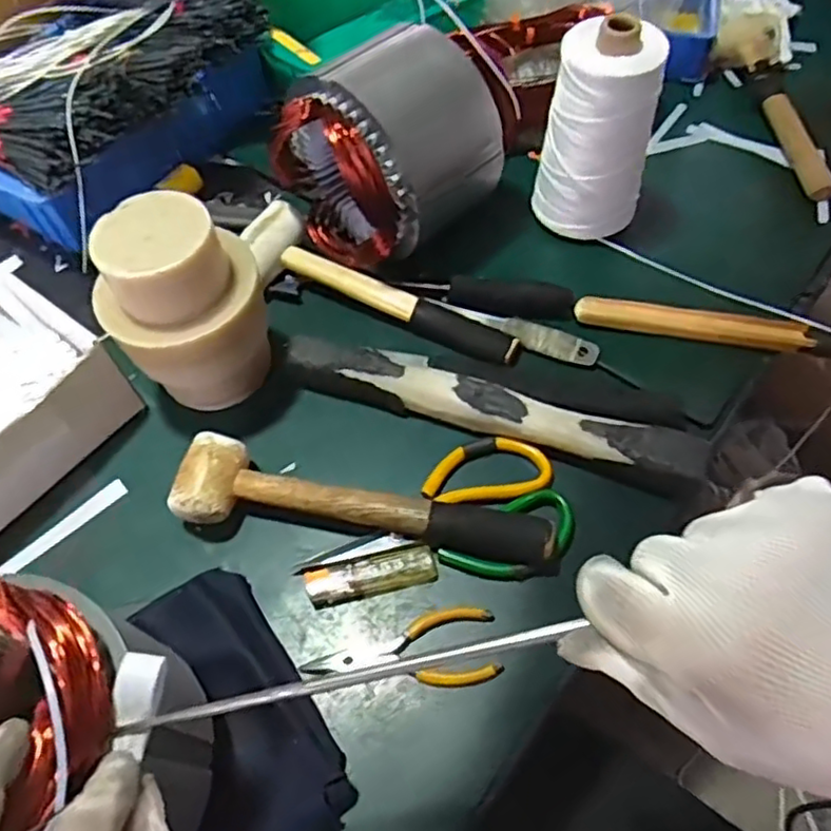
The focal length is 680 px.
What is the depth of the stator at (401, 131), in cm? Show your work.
Edges: (280, 182), (480, 71)
True size ~ 19.0 cm
Size in pixels = sqrt((480 - 280)**2 + (182 - 71)**2) = 229 px
Depth = focal length * true size / size in pixels = 680 * 19.0 / 229 = 56.4 cm
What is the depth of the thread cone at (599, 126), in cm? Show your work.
Edges: (622, 12), (577, 240)
True size ~ 19.0 cm
Size in pixels = sqrt((622 - 577)**2 + (240 - 12)**2) = 232 px
Depth = focal length * true size / size in pixels = 680 * 19.0 / 232 = 55.7 cm
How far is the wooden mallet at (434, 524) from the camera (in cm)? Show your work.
Edges: (179, 465), (550, 562)
True size ~ 26.0 cm
Size in pixels = sqrt((550 - 179)**2 + (562 - 465)**2) = 383 px
Depth = focal length * true size / size in pixels = 680 * 26.0 / 383 = 46.2 cm
